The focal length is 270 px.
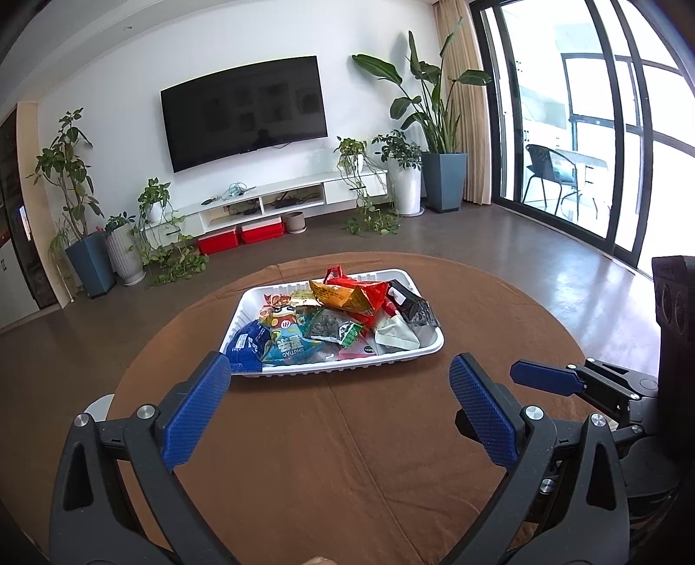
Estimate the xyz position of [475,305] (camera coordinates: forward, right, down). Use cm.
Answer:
(41.2, 22.7, 4.8)

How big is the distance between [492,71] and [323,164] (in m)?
1.893

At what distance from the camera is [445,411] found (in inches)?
11.04

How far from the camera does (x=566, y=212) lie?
1.679 meters

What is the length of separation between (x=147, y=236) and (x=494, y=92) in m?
3.277

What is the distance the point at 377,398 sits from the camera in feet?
1.042

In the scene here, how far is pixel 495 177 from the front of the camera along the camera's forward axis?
218.3cm

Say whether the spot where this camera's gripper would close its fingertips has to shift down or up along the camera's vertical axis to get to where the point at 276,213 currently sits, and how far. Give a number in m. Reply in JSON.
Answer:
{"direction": "up", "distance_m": 0.530}

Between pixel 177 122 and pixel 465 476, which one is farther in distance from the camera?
pixel 177 122

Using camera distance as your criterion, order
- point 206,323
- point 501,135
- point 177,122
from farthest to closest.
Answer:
point 501,135 > point 177,122 > point 206,323

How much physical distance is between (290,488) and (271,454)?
0.052m

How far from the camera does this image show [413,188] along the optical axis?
6.941 feet

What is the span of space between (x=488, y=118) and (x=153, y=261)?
3.273m

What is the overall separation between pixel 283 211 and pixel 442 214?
1341 millimetres

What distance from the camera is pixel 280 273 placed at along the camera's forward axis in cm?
61.0

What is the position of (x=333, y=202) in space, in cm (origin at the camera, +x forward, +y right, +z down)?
(205.4, -5.6, -58.2)

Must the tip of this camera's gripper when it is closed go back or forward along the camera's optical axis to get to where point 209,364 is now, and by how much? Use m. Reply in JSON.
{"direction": "back", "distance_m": 0.032}

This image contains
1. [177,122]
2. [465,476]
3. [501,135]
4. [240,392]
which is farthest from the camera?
[501,135]

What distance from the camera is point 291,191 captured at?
2.106m

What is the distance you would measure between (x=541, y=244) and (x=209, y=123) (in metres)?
2.697

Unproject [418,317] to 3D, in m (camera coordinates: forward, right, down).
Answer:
(0.371, 0.111, 0.057)

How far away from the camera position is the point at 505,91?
167.9cm

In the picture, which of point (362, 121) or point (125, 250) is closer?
point (125, 250)

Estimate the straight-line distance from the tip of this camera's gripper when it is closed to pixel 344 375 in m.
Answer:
0.250

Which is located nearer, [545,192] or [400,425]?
[400,425]

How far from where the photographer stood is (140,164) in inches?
63.50

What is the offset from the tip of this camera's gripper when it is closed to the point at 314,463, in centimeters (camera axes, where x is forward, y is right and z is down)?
(11.6, -2.9, 17.3)
